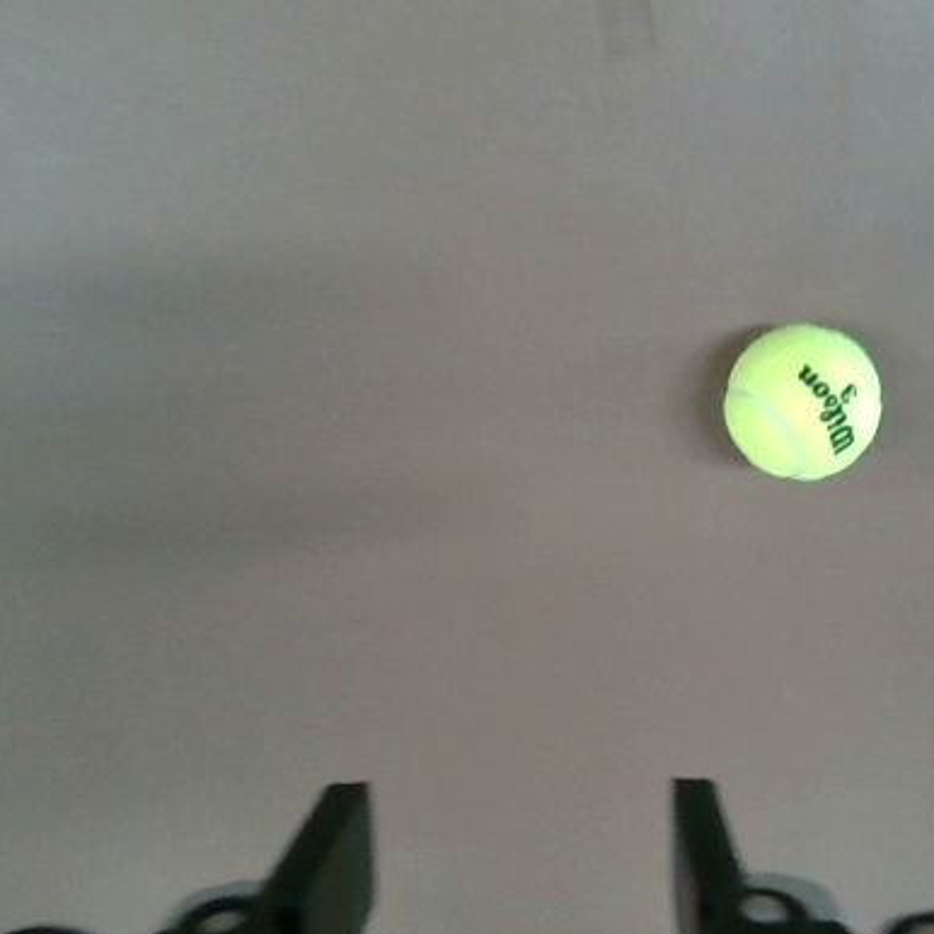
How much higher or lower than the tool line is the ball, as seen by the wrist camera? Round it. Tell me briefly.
3 inches up in the wrist view.
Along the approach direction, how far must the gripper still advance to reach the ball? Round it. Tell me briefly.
Close to 9 inches.
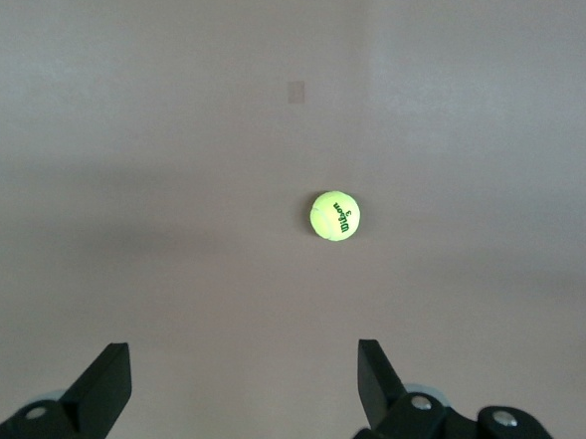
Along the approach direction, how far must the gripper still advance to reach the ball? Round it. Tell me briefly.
Close to 14 inches.
